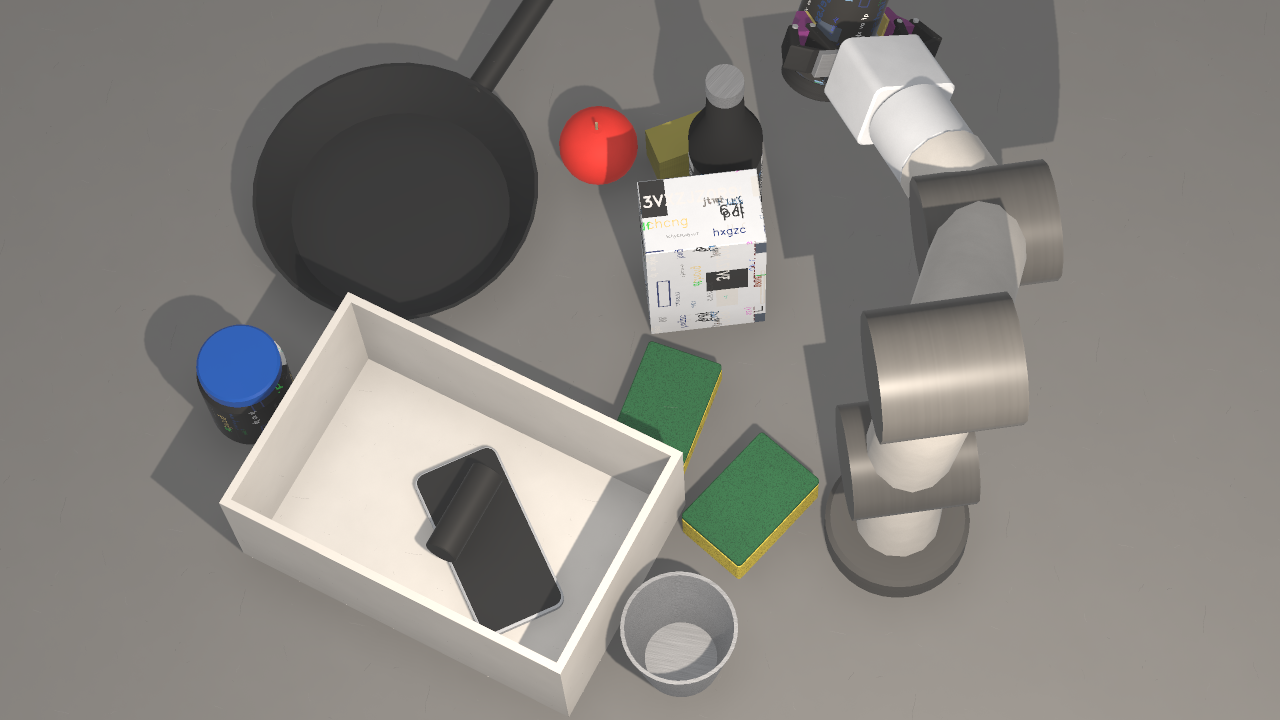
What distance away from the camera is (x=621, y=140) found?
7.930 feet

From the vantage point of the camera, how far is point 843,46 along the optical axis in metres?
2.163

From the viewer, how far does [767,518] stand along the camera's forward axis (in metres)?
2.301

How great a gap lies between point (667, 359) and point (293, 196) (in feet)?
1.179

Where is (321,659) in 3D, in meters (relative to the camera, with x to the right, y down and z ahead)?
(-0.254, 0.239, 2.309)

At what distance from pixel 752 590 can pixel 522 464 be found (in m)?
0.216

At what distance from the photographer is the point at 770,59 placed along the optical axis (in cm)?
250.4

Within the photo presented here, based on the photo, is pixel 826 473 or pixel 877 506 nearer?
pixel 877 506

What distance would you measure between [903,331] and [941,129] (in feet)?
0.965

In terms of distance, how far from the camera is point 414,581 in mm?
2329

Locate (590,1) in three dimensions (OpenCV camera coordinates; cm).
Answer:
(-4.3, -31.4, 253.2)

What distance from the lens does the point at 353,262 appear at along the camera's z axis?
2438 mm

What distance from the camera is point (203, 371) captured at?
230.5 cm

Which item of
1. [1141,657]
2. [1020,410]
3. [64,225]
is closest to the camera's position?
[1020,410]

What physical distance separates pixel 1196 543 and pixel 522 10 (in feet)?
2.360

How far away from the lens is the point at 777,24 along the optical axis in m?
2.517

